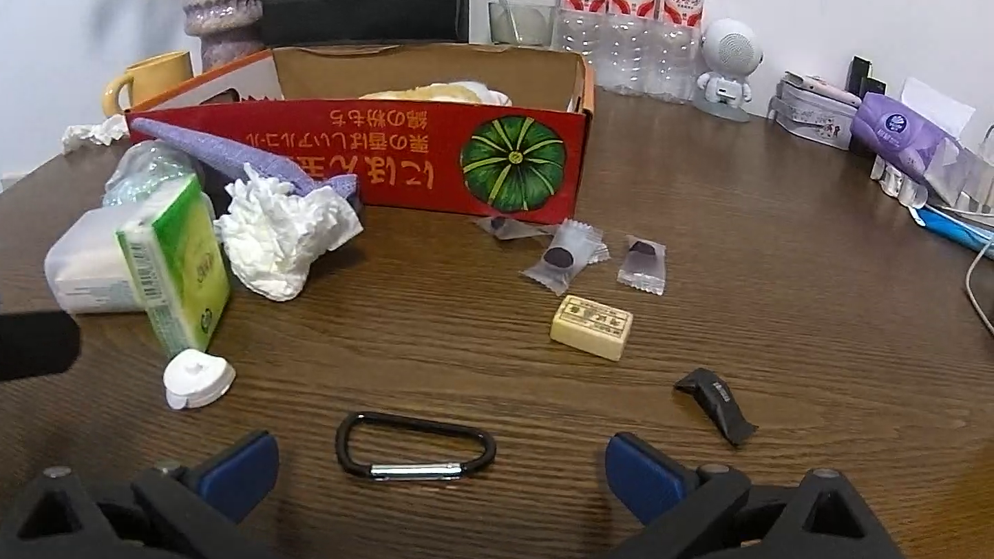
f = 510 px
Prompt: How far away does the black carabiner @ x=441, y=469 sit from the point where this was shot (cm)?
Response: The black carabiner @ x=441, y=469 lies at roughly 16.2 cm from the camera.

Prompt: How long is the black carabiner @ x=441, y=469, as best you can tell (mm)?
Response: Along its longest axis, the black carabiner @ x=441, y=469 measures 55 mm.

